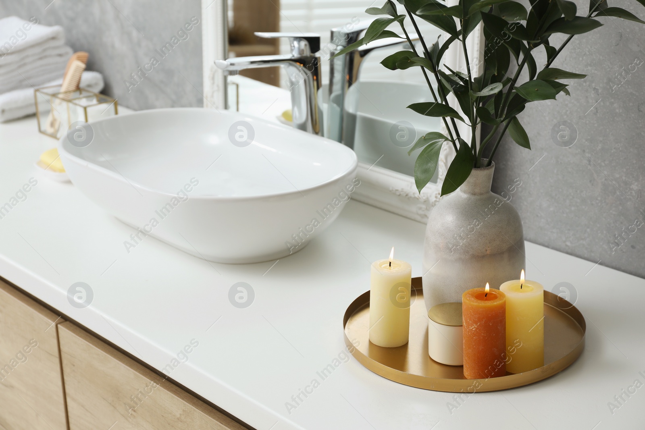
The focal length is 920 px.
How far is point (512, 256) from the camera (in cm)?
117.2
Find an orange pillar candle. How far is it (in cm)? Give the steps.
Location: (484, 333)
Opposite edges: (484, 378), (485, 284)
Size in the image = sqrt((485 - 484)^2 + (378 - 284)^2) = 94 px
Real size: about 11.1 cm
Distance = focal length * real size / size in the image = 920 * 11.1 / 94 = 108.6 cm
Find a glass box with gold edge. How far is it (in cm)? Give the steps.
Location: (69, 108)
Opposite edges: (36, 112), (117, 104)
Size in the image = sqrt((117 - 36)^2 + (112 - 104)^2) = 81 px
Real size: about 17.5 cm
Distance = focal length * real size / size in the image = 920 * 17.5 / 81 = 198.8 cm
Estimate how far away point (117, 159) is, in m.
1.641
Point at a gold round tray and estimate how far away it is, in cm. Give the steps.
Location: (453, 376)
Opposite edges: (350, 349), (582, 347)
Size in the image = sqrt((582 - 350)^2 + (349 - 347)^2) = 232 px
Real size: about 29.2 cm
Distance = focal length * real size / size in the image = 920 * 29.2 / 232 = 115.8 cm
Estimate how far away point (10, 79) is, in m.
2.074
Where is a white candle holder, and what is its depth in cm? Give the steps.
Location: (446, 334)
Opposite edges: (444, 303), (448, 364)
Size in the image = sqrt((448 - 444)^2 + (364 - 303)^2) = 61 px
Real size: about 7.5 cm
Distance = focal length * real size / size in the image = 920 * 7.5 / 61 = 113.1 cm
